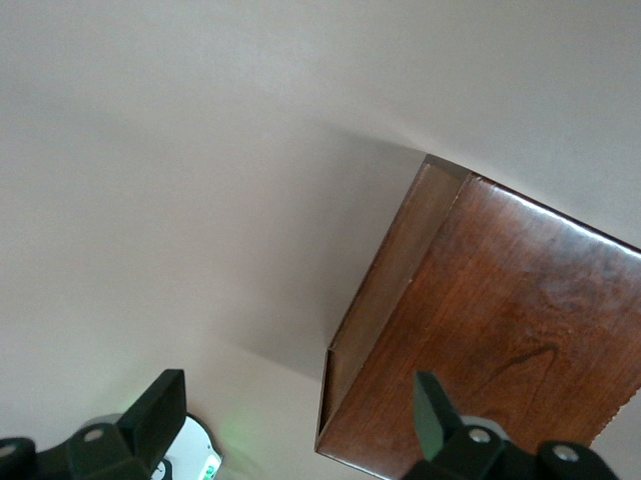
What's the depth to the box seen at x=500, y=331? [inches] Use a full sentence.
The estimated depth of the box seen at x=500, y=331 from the camera is 14.8 inches.

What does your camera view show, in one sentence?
It shows a shiny brown wooden object on a pale surface, with black gripper fingers and part of a white object at the bottom edge.

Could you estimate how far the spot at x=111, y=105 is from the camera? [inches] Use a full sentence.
The depth of the spot at x=111, y=105 is 21.6 inches.

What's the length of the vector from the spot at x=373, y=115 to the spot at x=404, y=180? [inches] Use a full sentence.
Between the spot at x=373, y=115 and the spot at x=404, y=180, the distance is 3.9 inches.

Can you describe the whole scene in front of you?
A glossy, reddish-brown wooden object with flat sides rests on a plain pale surface and casts a soft shadow. Two black gripper fingers reach in from the bottom edge. Near the left finger there is a white object with a small green glow.

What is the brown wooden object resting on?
It is resting on a plain pale surface.

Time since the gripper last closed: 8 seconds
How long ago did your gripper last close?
8 seconds ago

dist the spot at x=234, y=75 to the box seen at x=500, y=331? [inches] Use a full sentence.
The Euclidean distance from the spot at x=234, y=75 to the box seen at x=500, y=331 measures 17.9 inches.

